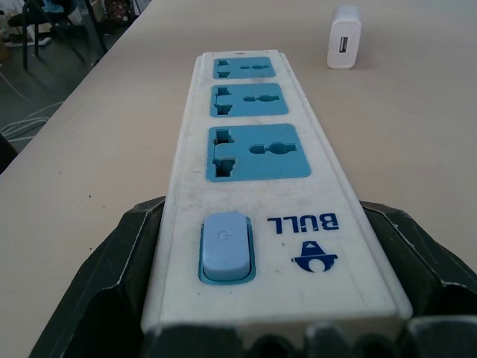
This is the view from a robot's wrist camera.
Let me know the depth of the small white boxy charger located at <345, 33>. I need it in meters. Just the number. 0.228
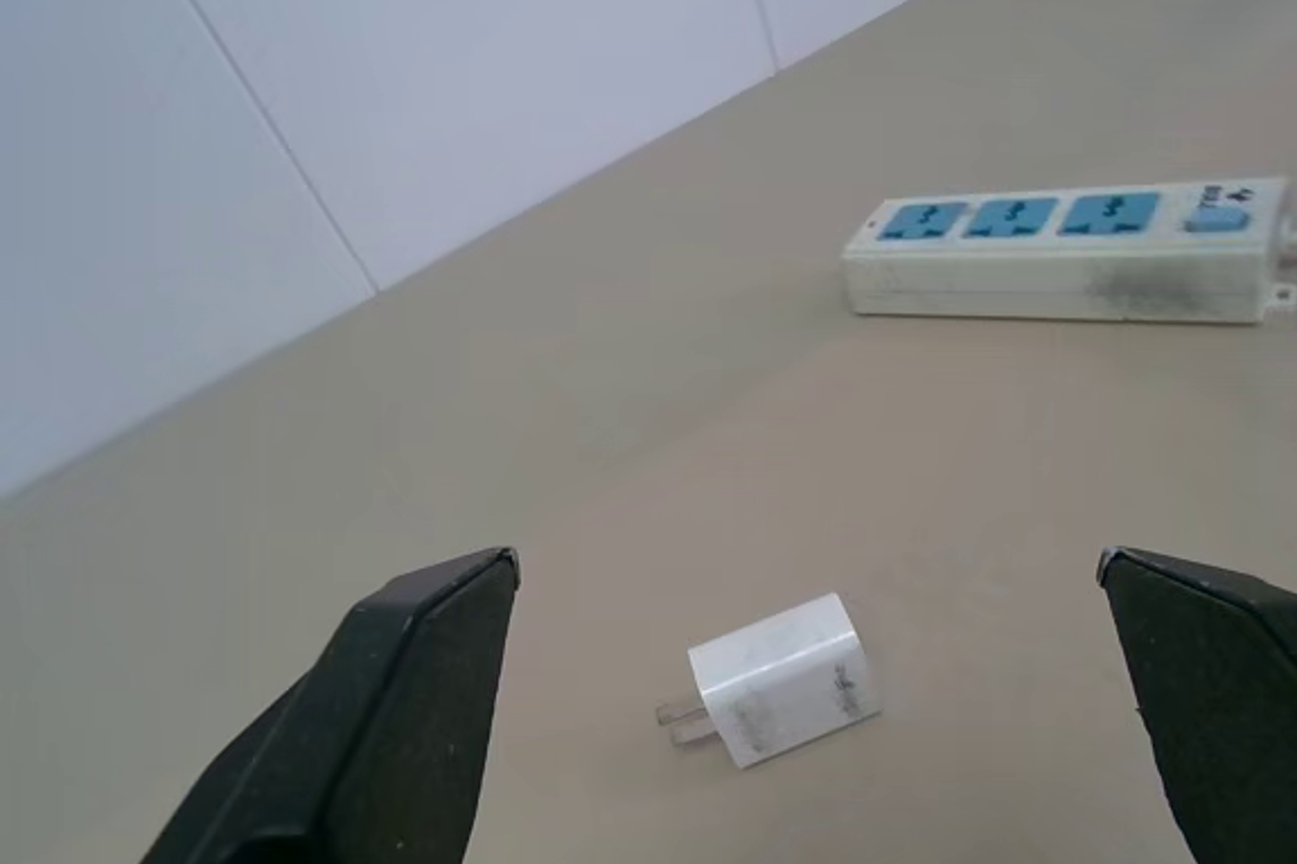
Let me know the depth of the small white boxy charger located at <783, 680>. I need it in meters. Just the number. 0.233
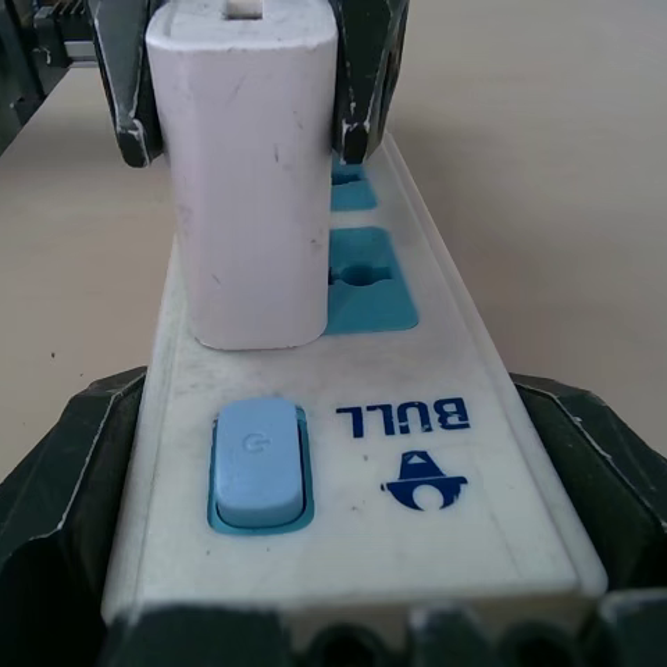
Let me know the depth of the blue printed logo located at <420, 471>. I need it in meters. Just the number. 0.070
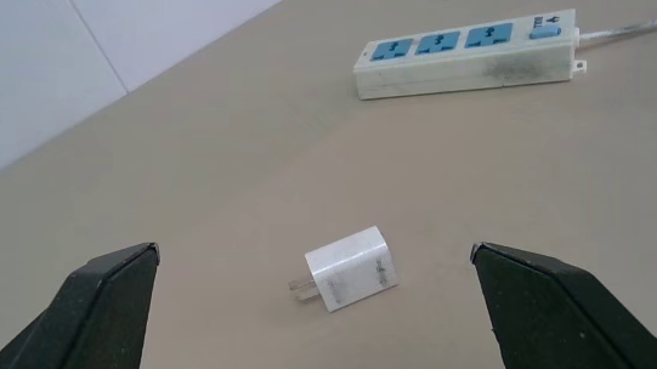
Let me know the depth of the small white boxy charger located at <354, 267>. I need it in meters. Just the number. 0.251
